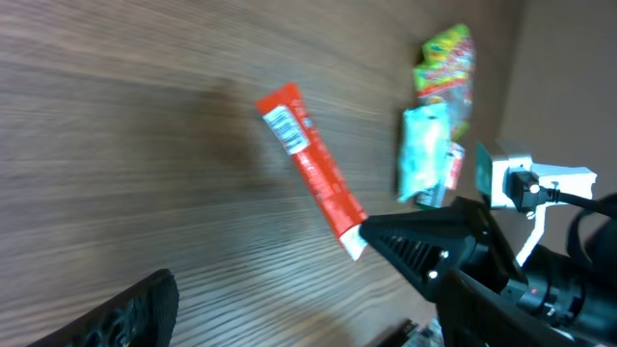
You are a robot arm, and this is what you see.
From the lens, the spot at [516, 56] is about 78 centimetres away.
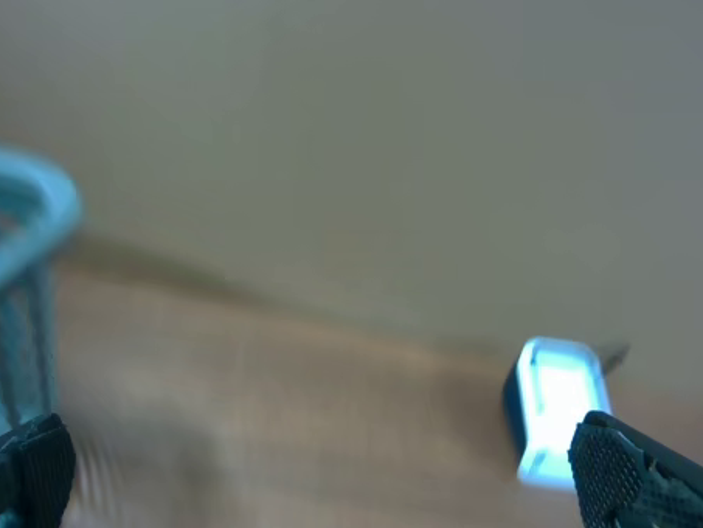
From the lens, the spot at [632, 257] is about 57 centimetres away.
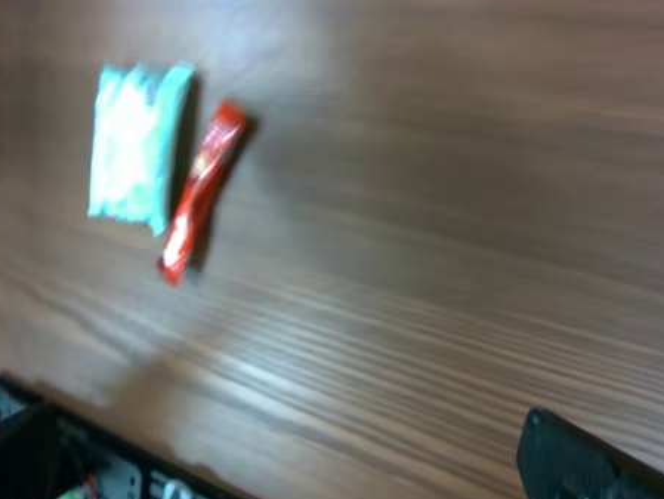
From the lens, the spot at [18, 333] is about 51 centimetres away.
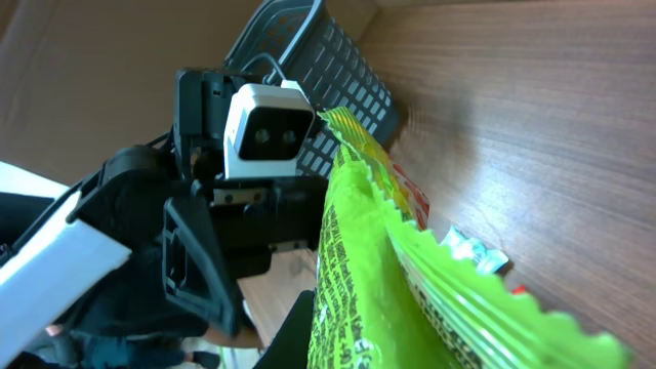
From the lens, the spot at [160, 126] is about 75 centimetres away.
